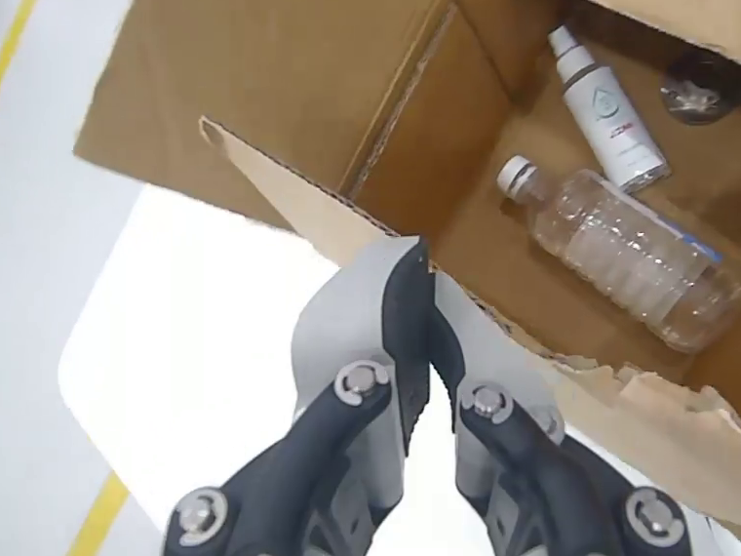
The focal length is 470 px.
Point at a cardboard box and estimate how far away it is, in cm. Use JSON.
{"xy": [332, 1], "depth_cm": 21.4}
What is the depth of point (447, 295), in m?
0.116
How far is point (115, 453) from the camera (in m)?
0.550
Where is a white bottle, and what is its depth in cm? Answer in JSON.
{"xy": [605, 115], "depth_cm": 32.4}
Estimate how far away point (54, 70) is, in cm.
157.0
